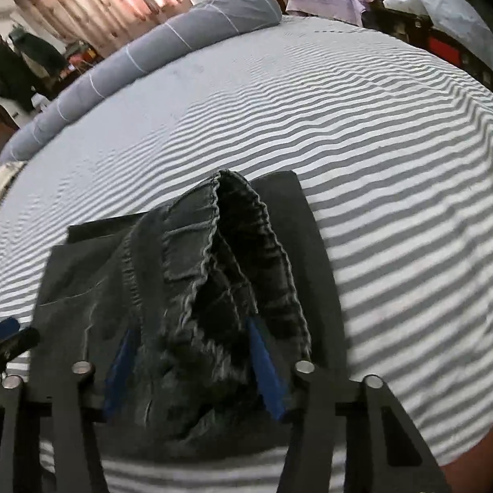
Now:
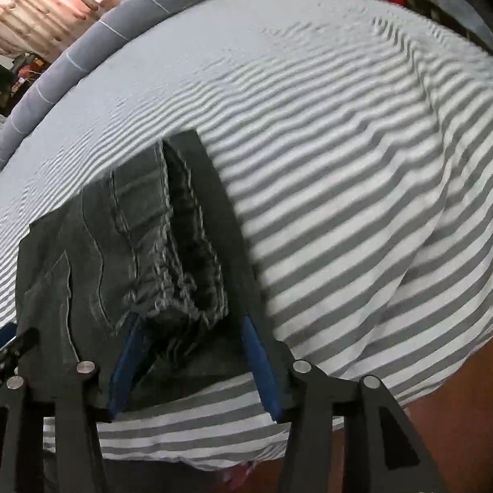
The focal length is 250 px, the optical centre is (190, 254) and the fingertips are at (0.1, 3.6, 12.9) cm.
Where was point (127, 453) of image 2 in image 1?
out of view
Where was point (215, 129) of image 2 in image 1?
[312, 178]
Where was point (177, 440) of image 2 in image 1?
out of view
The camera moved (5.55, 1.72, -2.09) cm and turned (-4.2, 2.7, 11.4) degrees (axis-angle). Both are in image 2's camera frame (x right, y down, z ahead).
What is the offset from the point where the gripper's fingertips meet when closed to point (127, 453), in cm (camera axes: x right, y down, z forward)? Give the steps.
Same point in image 1: out of view, so can't triangulate
Depth by eye ≈ 15.5 cm
Right of the camera ≈ -5.3 cm
Down from the camera ≈ 16.7 cm
From the fingertips = (right, down, depth) - fingertips = (-5.3, 16.7, 15.5) - (0.1, 3.6, 12.9) = (-5.4, 13.1, 2.6) cm
Between the fingers? no
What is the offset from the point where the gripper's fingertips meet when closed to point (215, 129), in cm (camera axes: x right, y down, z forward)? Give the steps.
Same point in image 1: (312, 178)
Lens distortion: too large to triangulate
Depth by eye ≈ 21.2 cm
Right of the camera ≈ 2.3 cm
Down from the camera ≈ -11.7 cm
From the fingertips = (right, down, depth) - fingertips = (2.3, -11.7, 21.2) - (0.1, 3.6, 12.9) = (2.2, -15.3, 8.3) cm
Between the fingers? no
